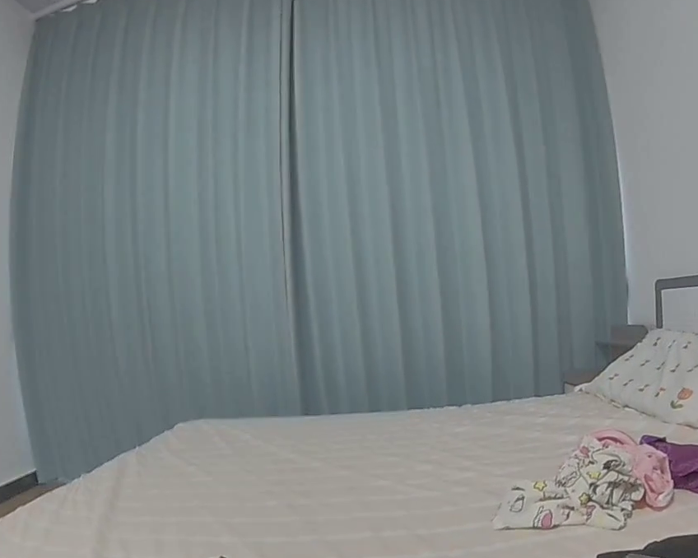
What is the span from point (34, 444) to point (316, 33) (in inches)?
107.39

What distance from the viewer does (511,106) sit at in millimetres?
1991

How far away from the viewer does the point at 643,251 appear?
1.675 metres

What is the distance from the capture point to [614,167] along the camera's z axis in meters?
1.888

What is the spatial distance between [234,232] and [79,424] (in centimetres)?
135.8

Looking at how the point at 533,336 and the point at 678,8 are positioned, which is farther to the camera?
the point at 533,336

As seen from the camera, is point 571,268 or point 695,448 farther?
point 571,268

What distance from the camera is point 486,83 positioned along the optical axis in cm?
201.6

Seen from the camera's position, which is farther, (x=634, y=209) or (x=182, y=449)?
(x=634, y=209)

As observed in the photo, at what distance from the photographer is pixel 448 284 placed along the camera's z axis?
6.398ft

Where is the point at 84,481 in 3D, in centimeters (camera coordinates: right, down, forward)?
(-71.6, 49.3, 96.9)

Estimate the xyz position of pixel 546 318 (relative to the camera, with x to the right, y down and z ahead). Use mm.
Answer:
(938, 172, 1894)

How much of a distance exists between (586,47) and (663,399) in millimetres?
1895

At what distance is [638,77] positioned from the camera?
5.284 feet

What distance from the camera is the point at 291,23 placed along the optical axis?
2158 millimetres

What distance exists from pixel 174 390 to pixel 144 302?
1.522 feet

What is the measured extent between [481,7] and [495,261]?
137.9cm

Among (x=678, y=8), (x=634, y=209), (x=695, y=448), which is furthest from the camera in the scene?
(x=634, y=209)

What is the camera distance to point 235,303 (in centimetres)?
205.4

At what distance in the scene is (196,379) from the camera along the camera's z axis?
2048 mm

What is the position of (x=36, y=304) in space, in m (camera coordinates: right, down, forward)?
(-1.761, 0.077, 2.180)

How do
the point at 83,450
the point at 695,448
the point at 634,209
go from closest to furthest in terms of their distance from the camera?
the point at 695,448 → the point at 634,209 → the point at 83,450

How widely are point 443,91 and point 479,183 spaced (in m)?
0.505
